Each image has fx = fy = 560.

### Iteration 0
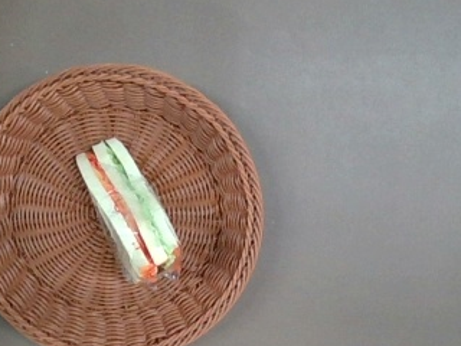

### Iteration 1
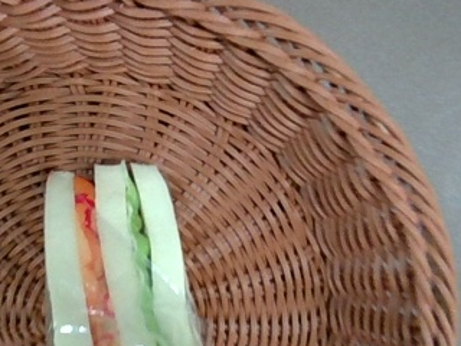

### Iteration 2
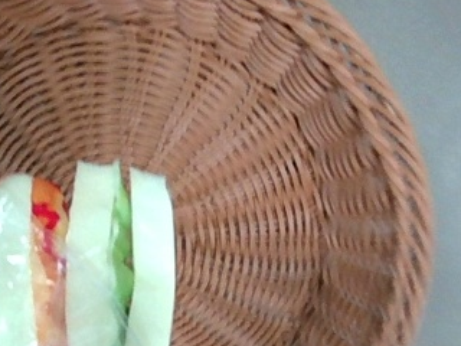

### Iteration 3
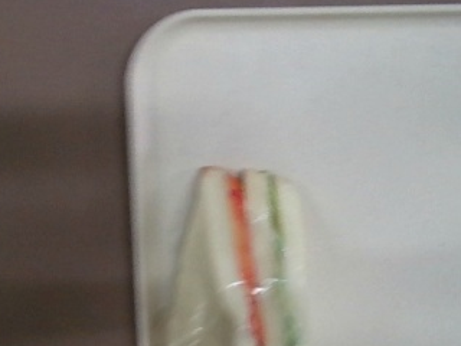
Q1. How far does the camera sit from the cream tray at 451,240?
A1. Approximately 317 millimetres.

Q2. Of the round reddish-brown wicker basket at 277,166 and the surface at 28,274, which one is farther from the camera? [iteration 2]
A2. The round reddish-brown wicker basket at 277,166.

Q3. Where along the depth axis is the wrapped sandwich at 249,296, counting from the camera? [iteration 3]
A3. Approximately 295 millimetres.

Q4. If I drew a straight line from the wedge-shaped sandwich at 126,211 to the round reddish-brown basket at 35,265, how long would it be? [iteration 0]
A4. Approximately 148 millimetres.

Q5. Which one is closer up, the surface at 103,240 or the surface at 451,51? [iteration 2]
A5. The surface at 103,240.

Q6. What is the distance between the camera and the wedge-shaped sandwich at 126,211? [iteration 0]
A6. Approximately 493 millimetres.

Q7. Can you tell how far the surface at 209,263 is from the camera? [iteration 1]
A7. Approximately 245 millimetres.

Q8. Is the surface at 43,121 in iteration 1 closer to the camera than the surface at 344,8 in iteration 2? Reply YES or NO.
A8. YES.

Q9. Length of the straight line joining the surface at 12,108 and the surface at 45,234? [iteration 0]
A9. Approximately 135 millimetres.

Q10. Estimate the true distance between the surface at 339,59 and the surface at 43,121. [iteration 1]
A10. Approximately 122 millimetres.

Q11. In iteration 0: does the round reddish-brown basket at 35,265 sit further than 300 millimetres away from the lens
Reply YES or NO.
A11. YES.

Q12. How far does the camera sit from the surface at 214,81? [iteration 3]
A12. Approximately 283 millimetres.

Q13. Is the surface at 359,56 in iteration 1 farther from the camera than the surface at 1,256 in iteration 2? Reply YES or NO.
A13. YES.

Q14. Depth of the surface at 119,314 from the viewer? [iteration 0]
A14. Approximately 579 millimetres.

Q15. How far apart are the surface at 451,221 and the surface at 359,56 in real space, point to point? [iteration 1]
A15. Approximately 87 millimetres.

